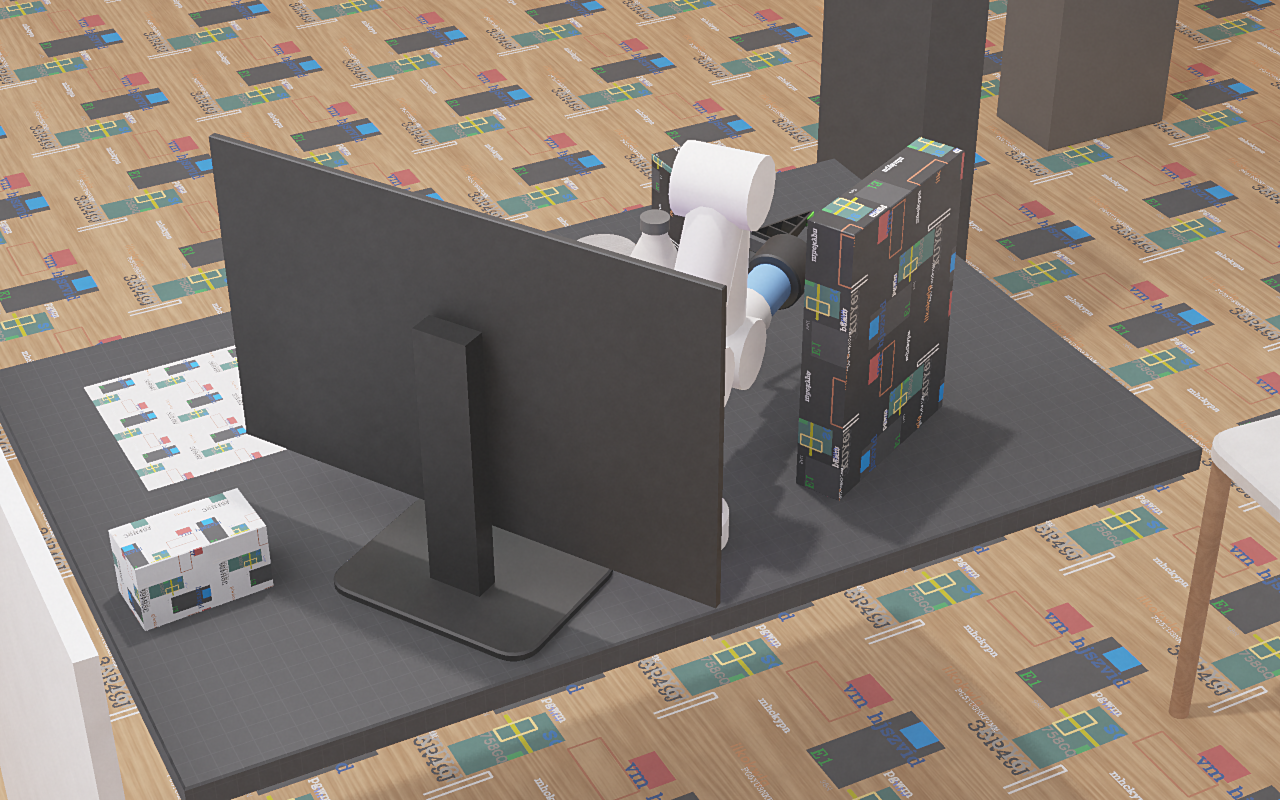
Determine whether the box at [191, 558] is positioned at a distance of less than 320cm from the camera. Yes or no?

yes

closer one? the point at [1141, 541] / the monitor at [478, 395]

the monitor at [478, 395]

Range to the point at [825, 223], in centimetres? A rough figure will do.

197cm

